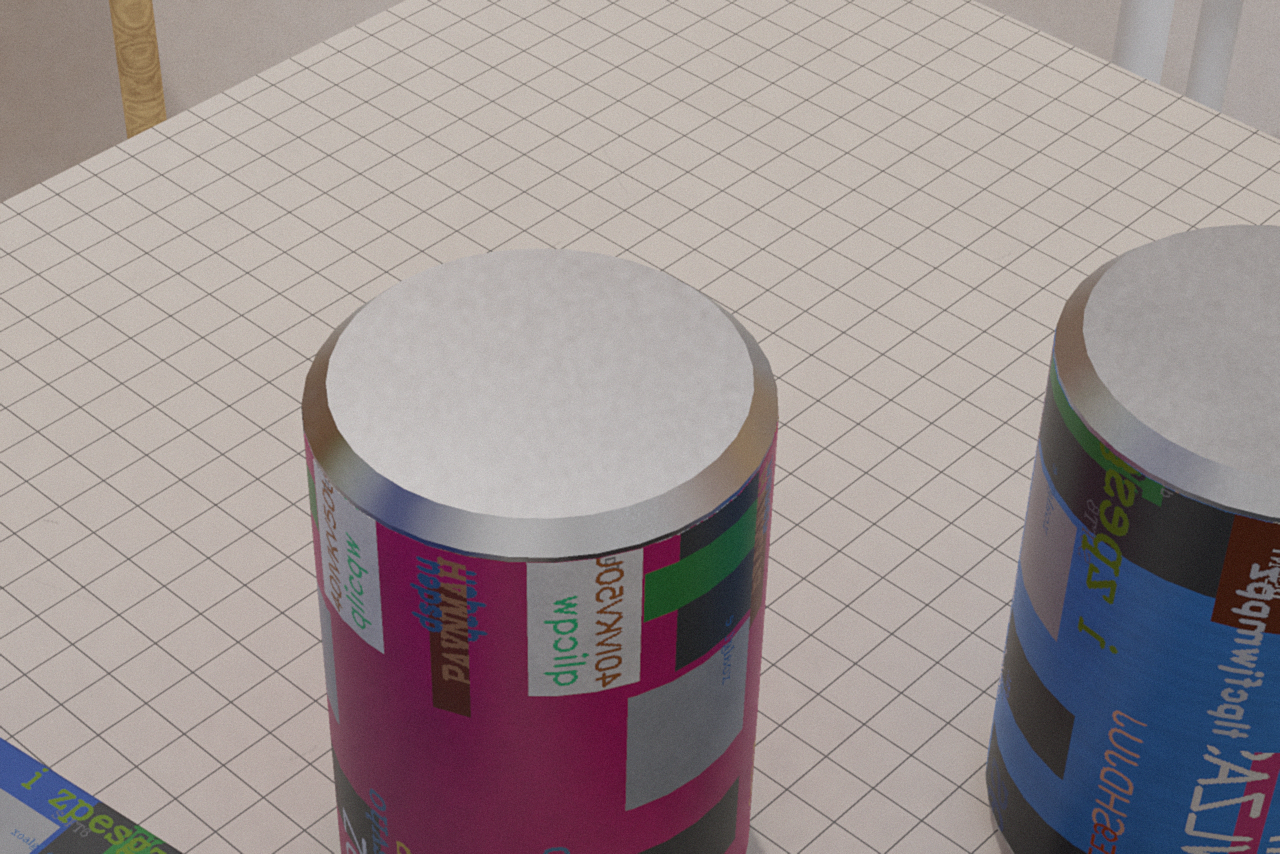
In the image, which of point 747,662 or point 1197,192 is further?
point 1197,192

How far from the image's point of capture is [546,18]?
26.71 inches

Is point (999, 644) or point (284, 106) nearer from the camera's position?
point (999, 644)

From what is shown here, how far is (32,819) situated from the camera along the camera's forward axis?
13.32 inches

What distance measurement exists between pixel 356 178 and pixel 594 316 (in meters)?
0.233

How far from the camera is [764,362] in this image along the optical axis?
15.58 inches

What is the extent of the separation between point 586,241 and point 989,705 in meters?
0.171

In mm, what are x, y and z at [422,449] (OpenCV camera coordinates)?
(-32, 3, 374)

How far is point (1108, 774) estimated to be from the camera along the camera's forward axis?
1.376 feet

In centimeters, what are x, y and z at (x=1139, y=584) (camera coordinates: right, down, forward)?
(7.8, 2.5, 39.2)

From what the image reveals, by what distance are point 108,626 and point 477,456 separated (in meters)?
0.154

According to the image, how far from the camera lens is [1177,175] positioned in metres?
0.627

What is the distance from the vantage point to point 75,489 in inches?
20.86

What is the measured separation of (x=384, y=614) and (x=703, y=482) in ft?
0.174

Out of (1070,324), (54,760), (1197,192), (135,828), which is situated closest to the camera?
(135,828)

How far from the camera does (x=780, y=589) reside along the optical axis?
51.1 cm

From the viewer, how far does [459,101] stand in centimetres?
64.6

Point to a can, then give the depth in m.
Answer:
[541,559], 0.362 m
